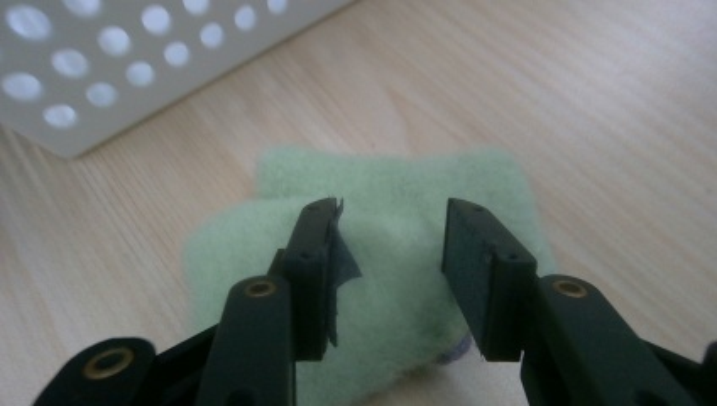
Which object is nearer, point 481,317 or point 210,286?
point 481,317

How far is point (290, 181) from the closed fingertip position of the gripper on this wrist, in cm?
3.9

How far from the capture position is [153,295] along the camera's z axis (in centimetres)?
12.7

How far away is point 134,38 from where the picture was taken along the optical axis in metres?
0.122

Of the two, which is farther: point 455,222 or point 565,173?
point 565,173

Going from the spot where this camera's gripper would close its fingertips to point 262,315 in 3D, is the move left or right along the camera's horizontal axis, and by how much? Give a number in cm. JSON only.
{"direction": "left", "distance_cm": 2.4}

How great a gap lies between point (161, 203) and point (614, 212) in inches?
6.76

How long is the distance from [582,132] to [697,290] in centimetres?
6.8

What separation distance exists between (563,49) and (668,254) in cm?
9.8

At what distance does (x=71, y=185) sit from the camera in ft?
0.470

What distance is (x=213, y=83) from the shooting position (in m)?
0.162

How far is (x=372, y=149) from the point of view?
0.149m

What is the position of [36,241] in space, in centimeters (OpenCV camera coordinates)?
(-11.9, 1.4, 13.5)

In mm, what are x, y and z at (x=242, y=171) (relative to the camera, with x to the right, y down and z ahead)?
(-45, -12, 145)

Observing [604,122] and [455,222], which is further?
[604,122]

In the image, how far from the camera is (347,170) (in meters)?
0.131

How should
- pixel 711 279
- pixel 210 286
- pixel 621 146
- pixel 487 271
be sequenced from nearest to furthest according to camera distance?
pixel 487 271
pixel 210 286
pixel 711 279
pixel 621 146

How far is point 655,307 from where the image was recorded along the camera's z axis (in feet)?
0.405

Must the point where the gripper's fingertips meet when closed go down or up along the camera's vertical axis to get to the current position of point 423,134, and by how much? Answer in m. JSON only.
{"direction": "up", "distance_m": 0.035}

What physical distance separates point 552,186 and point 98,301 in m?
0.170

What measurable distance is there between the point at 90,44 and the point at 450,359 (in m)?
0.146

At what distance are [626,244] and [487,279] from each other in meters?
0.094

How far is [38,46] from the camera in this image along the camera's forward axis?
0.107 m

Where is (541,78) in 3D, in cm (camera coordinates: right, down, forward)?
(8.2, -5.5, 16.2)

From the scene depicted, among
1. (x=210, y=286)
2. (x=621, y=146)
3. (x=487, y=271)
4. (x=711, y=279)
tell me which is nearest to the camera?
(x=487, y=271)

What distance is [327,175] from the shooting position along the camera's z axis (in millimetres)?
129

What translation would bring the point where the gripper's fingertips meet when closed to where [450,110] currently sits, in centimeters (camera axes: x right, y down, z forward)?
(3.1, -4.6, 4.3)
